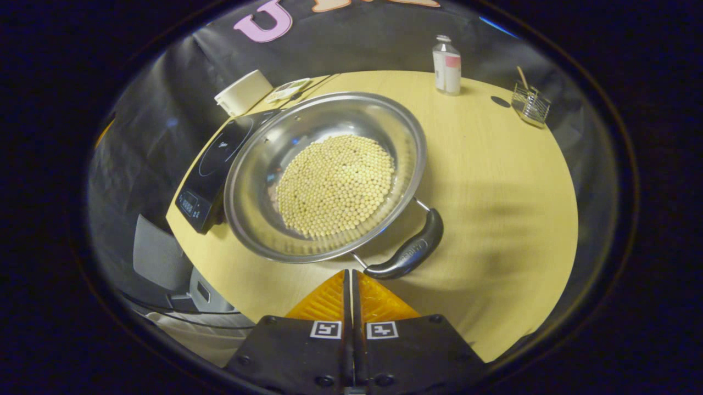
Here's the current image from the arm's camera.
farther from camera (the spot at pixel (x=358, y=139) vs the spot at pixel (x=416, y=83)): the spot at pixel (x=416, y=83)
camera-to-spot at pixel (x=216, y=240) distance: 250 mm
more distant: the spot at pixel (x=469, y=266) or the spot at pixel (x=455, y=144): the spot at pixel (x=455, y=144)
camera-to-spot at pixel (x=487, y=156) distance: 201 mm
